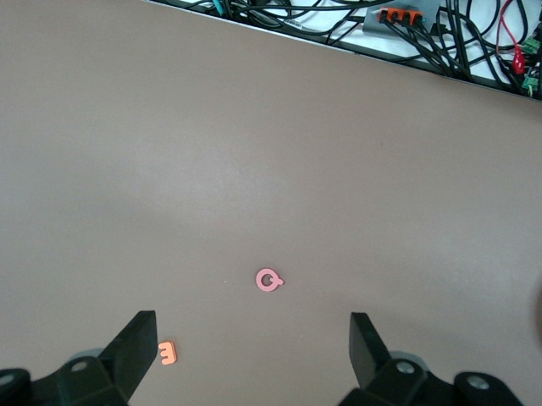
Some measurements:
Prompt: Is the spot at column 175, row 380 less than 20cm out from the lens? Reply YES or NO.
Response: NO

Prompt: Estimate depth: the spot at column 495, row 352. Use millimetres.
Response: ~438mm

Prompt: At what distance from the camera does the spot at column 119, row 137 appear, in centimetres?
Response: ~53.0cm

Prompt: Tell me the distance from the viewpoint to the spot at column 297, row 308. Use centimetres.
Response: ~47.7cm

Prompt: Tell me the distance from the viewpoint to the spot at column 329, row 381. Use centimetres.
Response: ~46.5cm

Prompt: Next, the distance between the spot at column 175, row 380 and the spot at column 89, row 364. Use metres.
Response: ~0.455m

